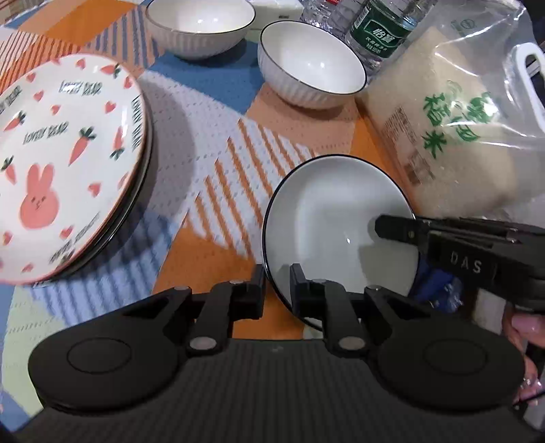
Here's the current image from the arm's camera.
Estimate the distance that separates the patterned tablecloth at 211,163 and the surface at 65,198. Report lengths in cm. 12.9
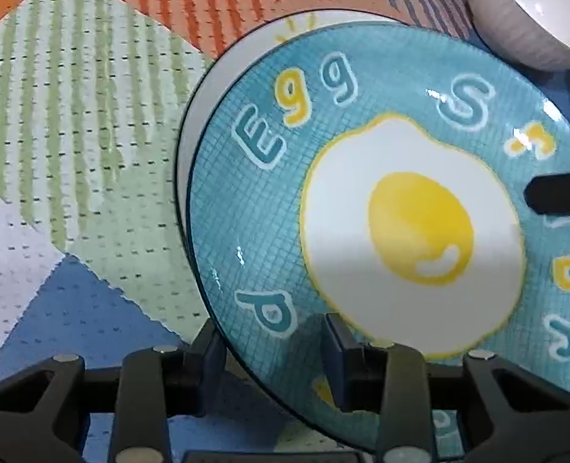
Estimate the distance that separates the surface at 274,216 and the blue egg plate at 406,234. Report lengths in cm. 5.8
